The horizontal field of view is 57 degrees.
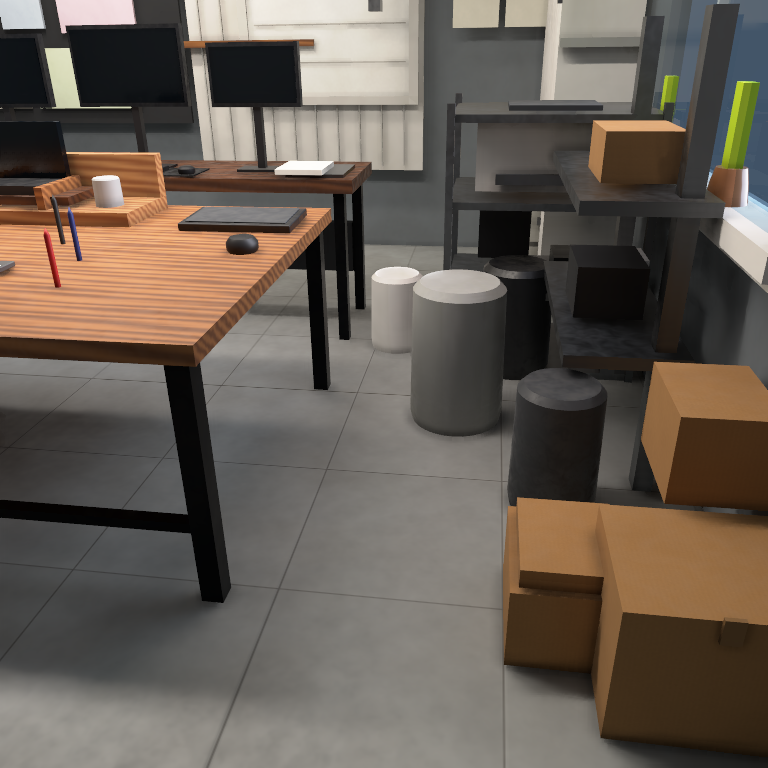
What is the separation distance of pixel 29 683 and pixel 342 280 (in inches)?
86.61

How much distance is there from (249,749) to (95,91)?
3.075 meters

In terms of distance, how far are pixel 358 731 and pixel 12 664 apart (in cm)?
85.5

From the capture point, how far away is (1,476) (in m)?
2.424

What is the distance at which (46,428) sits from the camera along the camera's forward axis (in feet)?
8.946

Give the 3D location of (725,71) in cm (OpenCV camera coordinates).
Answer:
(84.9, -77.7, 174.8)

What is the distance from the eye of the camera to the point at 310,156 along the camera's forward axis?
4851mm

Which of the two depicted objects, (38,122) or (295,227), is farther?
(38,122)

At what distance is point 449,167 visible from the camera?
274.8cm

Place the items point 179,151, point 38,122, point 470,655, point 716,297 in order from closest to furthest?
point 470,655
point 716,297
point 38,122
point 179,151

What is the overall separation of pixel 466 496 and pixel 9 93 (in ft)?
9.626

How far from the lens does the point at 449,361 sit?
2.498 metres

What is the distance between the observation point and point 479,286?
248.2 cm

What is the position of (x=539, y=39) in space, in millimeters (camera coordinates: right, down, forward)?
(981, -2174, 4441)

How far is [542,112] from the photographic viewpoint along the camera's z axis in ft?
8.869

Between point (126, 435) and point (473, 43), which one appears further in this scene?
point (473, 43)

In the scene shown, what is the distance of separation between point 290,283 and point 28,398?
1.799 metres

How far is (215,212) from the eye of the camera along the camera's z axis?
99.39 inches

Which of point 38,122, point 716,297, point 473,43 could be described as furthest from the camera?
point 473,43

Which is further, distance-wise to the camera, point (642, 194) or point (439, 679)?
point (642, 194)

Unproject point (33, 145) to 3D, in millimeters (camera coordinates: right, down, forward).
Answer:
(-1329, -904, 2667)

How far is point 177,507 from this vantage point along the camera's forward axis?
224.7cm

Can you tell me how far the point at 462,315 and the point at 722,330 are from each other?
31.90 inches
